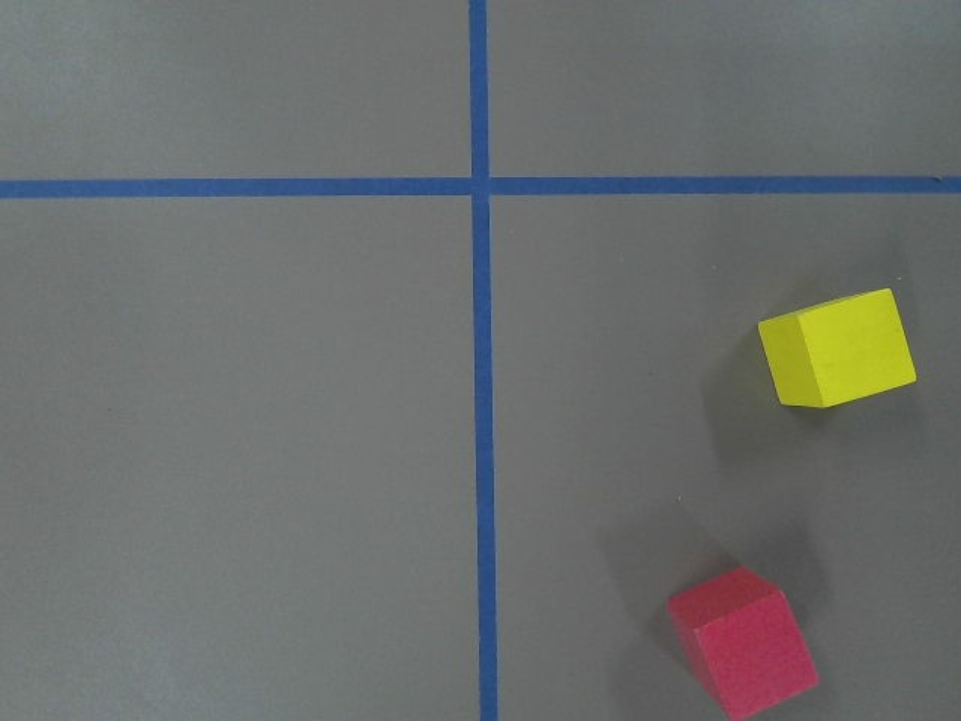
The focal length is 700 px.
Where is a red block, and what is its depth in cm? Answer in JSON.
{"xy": [736, 624], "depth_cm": 34.5}
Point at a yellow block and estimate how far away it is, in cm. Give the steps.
Position in the image: (838, 352)
Opposite edges: (823, 304), (851, 400)
Span in the image = sqrt((851 - 823)^2 + (400 - 304)^2) = 100 px
Physical span: about 4.9 cm
Distance from the camera = focal length * physical span / span in the image = 700 * 4.9 / 100 = 34.3 cm
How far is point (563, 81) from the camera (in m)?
0.40
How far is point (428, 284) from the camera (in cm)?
39.2
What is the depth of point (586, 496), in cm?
39.3
